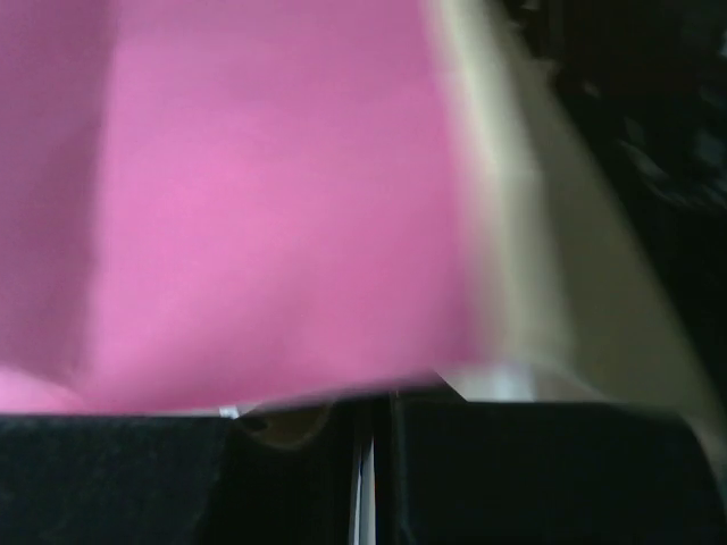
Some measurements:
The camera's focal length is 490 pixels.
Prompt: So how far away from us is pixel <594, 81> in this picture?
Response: ~87 mm

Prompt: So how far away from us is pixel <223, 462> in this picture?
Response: ~37 mm

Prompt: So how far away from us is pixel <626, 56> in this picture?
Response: ~75 mm

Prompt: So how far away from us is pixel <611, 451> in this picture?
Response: ~31 mm

